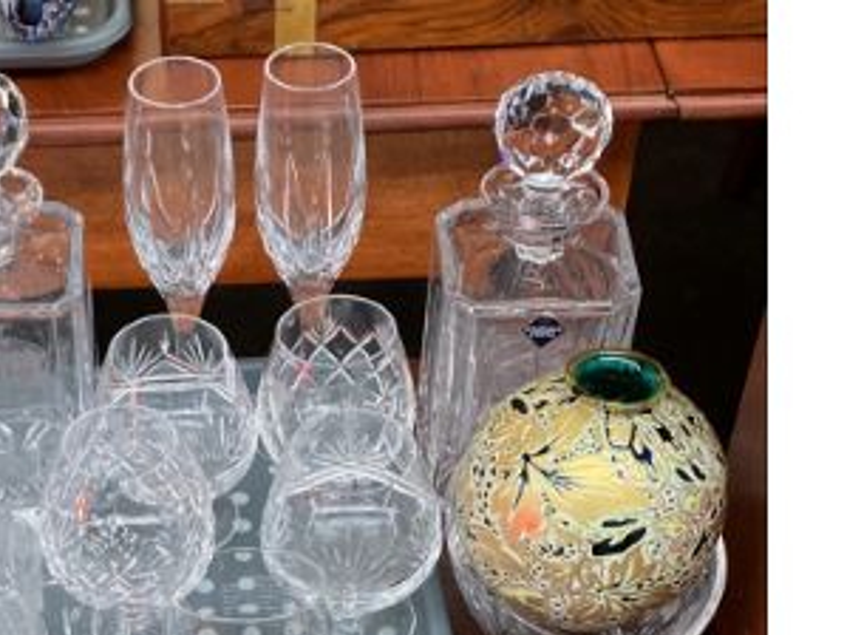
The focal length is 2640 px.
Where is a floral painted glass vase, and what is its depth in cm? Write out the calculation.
Location: (590, 494)
Opposite edges: (494, 591), (686, 398)
Size in the image = sqrt((686 - 494)^2 + (591 - 398)^2) = 272 px
Real size: about 13.2 cm
Depth = focal length * real size / size in the image = 2640 * 13.2 / 272 = 128.1 cm
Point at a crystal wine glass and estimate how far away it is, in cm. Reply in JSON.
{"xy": [128, 517], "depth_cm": 137.5}
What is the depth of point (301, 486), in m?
1.403
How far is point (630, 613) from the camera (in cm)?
130.2
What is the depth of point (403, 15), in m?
1.608
